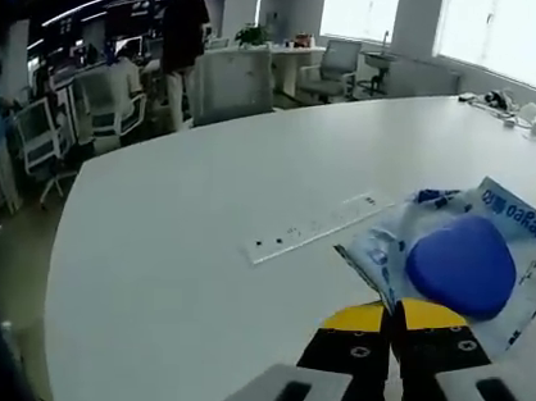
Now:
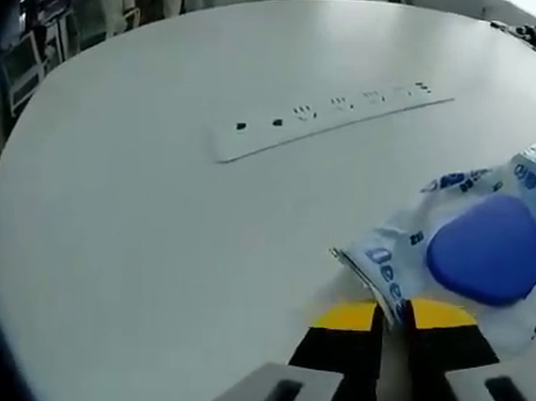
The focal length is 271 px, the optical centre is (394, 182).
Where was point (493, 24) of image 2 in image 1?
[461, 99]
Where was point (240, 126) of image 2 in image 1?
[258, 243]
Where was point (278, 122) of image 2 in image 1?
[281, 240]
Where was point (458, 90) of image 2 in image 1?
[399, 197]
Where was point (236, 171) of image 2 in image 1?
[260, 270]
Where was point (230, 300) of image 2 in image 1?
[263, 330]
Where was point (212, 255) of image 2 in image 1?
[253, 311]
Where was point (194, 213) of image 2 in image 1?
[241, 292]
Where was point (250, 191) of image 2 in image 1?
[269, 281]
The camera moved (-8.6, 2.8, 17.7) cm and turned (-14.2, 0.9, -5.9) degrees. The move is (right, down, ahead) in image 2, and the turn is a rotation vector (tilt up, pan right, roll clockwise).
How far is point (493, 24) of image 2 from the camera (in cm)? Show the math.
Same point in image 1: (461, 99)
Lens distortion: too large to triangulate
Depth by eye ≈ 120.1 cm
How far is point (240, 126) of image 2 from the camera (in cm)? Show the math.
Same point in image 1: (258, 243)
Lens distortion: too large to triangulate
Depth by eye ≈ 20.6 cm
